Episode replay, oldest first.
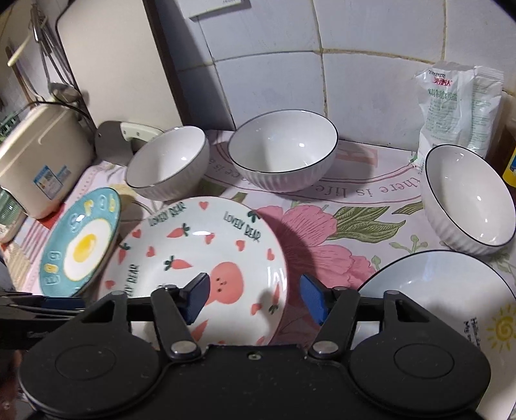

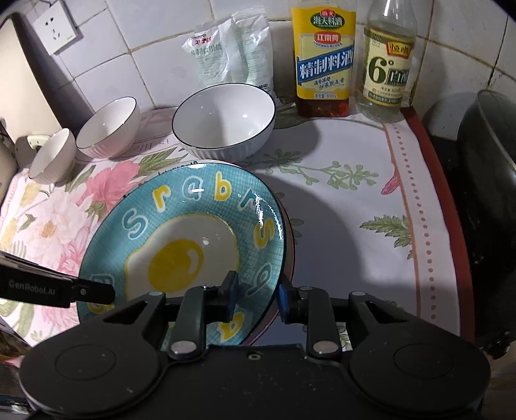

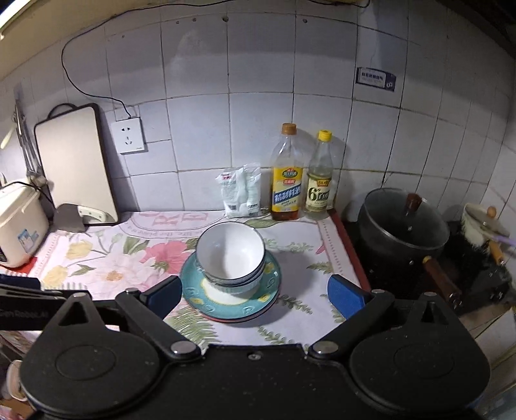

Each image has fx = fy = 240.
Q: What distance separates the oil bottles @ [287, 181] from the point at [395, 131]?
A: Roughly 35.0 cm in a straight line.
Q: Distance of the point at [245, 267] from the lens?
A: Roughly 42.6 cm from the viewpoint.
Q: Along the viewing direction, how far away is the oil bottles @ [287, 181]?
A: 58.0 cm or so.
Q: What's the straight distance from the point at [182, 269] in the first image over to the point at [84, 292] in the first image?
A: ~16.1 cm
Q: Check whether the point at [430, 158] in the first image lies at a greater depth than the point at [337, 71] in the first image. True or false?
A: false
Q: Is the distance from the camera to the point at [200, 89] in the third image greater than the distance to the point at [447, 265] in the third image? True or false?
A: false
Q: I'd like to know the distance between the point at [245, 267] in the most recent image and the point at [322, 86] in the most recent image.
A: Estimated: 44.4 cm.
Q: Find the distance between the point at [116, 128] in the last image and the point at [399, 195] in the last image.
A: They're about 76.9 cm apart.
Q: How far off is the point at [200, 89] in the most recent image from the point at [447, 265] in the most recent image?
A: That's roughly 86.0 cm.
